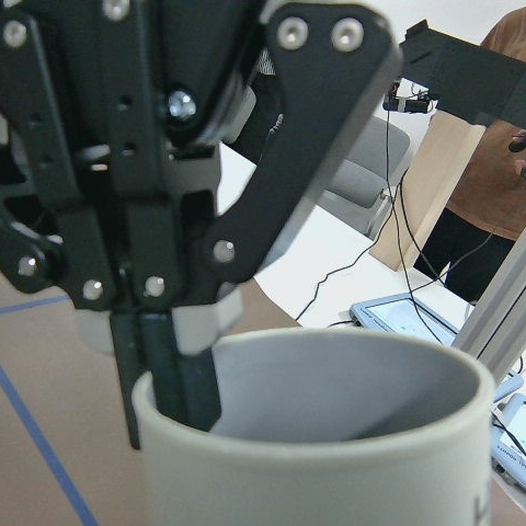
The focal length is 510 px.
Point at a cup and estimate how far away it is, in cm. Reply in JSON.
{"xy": [347, 426], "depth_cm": 16.8}
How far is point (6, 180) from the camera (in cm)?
14.6
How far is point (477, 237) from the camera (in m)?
1.55
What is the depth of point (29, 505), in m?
0.40
